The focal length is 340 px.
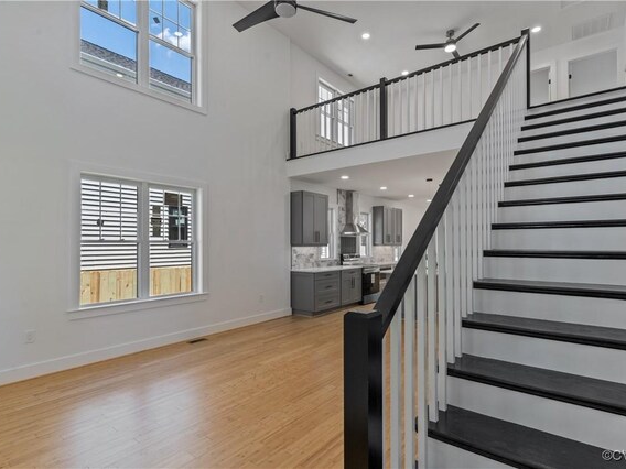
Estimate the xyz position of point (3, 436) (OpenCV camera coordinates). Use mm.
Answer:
(-2159, 1414, 2440)

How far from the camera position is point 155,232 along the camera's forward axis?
4.59 m

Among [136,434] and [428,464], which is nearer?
[428,464]

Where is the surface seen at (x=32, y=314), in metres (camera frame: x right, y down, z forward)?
(-2.81, 0.80, 3.50)

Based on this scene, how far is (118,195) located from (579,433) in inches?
183

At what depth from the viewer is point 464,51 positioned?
7.27 metres

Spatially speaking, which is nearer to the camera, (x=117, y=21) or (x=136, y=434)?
(x=136, y=434)

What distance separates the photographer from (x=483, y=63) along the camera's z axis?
309 inches

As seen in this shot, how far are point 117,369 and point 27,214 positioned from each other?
5.98 feet

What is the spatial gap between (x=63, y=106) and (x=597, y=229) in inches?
194

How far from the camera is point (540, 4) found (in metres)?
5.76

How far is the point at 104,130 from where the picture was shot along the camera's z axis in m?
4.05

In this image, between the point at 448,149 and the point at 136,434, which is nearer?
the point at 136,434

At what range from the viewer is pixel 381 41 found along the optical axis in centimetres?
672

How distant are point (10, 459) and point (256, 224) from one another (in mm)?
4096

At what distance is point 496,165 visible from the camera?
101 inches

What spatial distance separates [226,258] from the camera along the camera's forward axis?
5339mm

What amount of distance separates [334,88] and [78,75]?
547cm

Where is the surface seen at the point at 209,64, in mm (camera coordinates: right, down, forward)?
(-1539, -2547, 5176)

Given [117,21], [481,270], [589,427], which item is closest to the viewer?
[589,427]

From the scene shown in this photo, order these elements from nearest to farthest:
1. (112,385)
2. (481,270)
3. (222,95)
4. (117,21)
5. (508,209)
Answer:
(481,270)
(508,209)
(112,385)
(117,21)
(222,95)

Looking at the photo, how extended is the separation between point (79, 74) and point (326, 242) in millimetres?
4711

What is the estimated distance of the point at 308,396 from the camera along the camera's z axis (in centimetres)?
296
